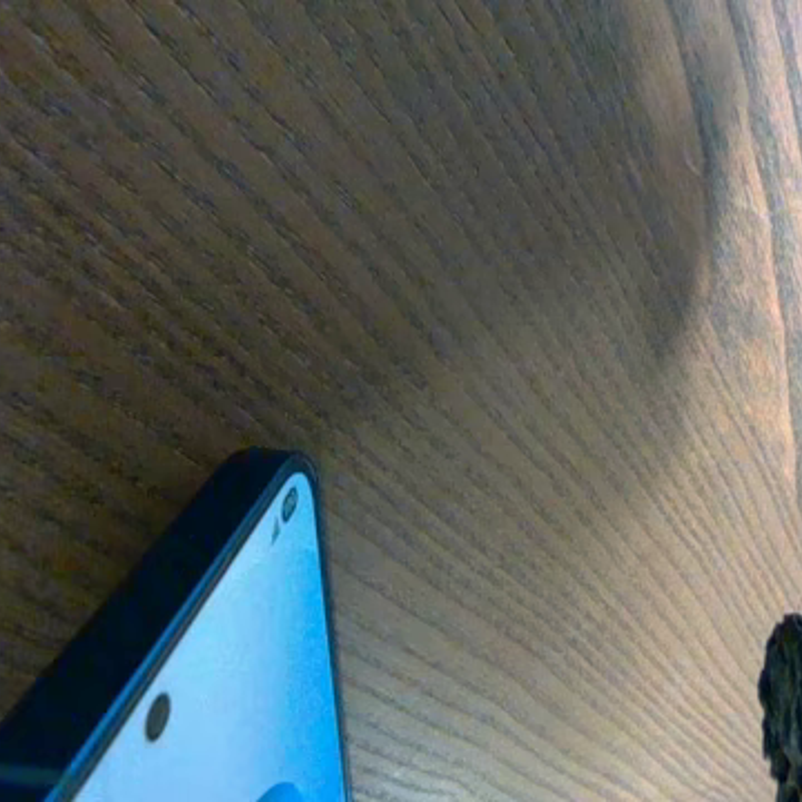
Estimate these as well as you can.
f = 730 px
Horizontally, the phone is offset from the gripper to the left.
